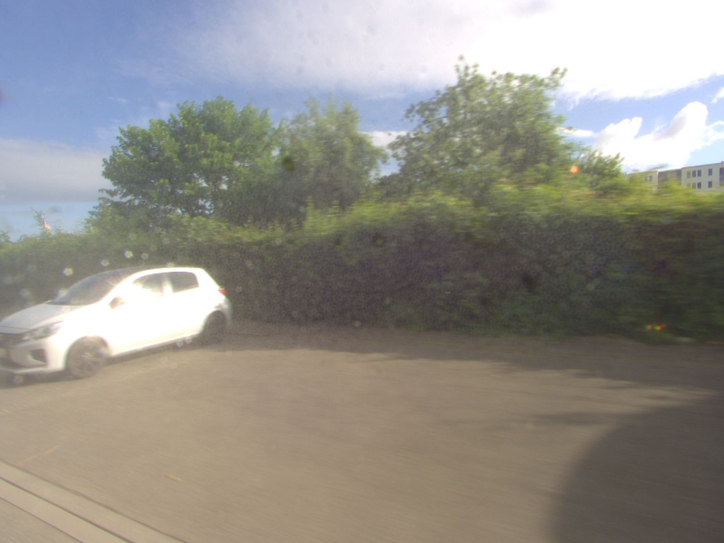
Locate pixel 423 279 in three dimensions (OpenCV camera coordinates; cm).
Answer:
(120, 16, 914)

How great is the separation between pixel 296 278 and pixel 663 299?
6688 millimetres

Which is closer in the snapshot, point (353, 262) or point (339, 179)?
point (353, 262)

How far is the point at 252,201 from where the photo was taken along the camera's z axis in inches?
702

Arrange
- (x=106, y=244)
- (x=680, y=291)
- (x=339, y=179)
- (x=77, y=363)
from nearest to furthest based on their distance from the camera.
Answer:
1. (x=77, y=363)
2. (x=680, y=291)
3. (x=339, y=179)
4. (x=106, y=244)

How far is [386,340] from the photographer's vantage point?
807cm

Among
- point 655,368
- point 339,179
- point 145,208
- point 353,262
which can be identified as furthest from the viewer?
point 145,208

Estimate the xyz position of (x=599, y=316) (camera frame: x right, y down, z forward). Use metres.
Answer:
(3.78, 0.69, 7.60)

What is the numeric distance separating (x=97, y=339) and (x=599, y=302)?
777cm

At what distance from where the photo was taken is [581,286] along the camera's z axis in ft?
25.4

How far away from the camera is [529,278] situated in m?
8.90

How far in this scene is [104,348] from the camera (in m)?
6.80

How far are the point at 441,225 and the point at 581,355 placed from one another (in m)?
3.44

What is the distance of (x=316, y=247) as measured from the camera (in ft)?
33.8

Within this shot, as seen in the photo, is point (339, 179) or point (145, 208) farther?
point (145, 208)

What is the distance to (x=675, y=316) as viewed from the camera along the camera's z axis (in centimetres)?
718

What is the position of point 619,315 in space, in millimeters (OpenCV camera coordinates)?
(4029, 660, 7491)

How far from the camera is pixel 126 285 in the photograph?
7.12 metres

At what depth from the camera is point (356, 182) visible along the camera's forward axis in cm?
1451

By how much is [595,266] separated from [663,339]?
1407 millimetres

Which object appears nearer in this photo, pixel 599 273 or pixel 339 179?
pixel 599 273

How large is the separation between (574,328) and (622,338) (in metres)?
0.69

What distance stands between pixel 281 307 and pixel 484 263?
4.63 meters
